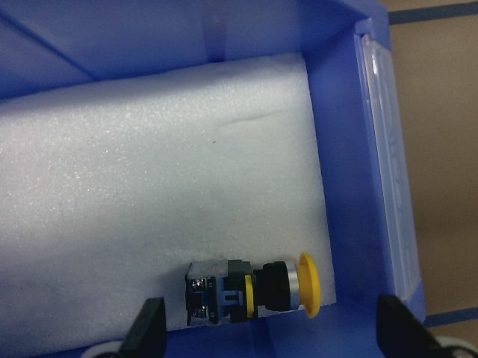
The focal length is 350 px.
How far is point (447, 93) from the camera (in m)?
0.264
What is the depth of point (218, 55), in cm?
21.4
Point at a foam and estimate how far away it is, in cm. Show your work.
Location: (137, 178)
Edge pixels: (131, 79), (172, 329)
Size in pixels = sqrt((172 - 131)**2 + (329 - 79)**2) = 253 px
True size ~ 16.6 cm
Distance from the camera = focal length * true size / size in pixels = 350 * 16.6 / 253 = 23.0 cm
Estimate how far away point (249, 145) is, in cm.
22.9
